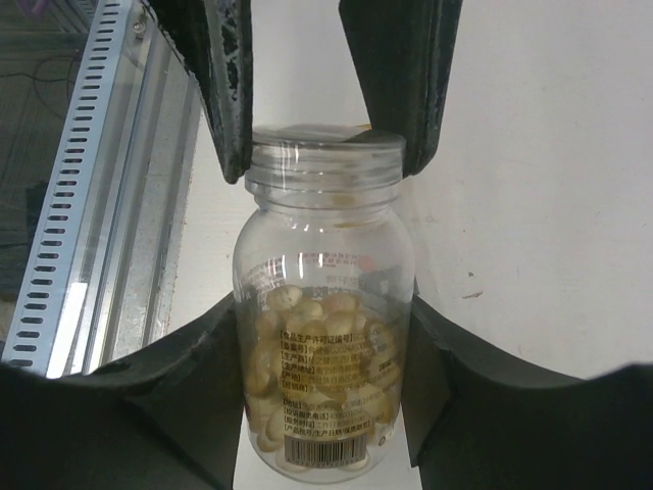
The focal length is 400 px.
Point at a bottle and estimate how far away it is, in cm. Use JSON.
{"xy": [324, 259], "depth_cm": 9.6}
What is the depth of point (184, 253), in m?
0.322
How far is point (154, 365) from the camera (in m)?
0.077
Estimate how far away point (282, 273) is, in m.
0.098
